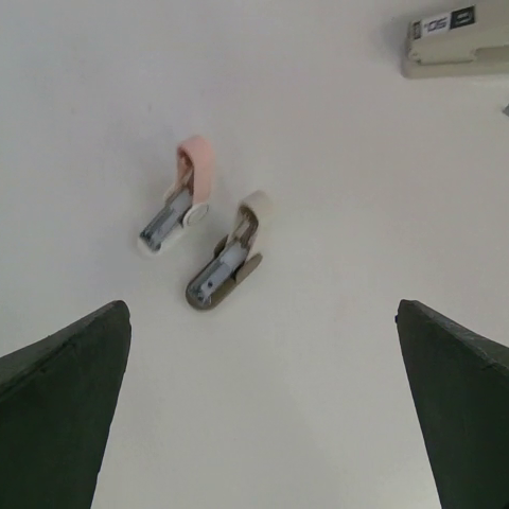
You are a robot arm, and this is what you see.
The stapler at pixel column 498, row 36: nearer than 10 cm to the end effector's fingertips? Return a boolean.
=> false
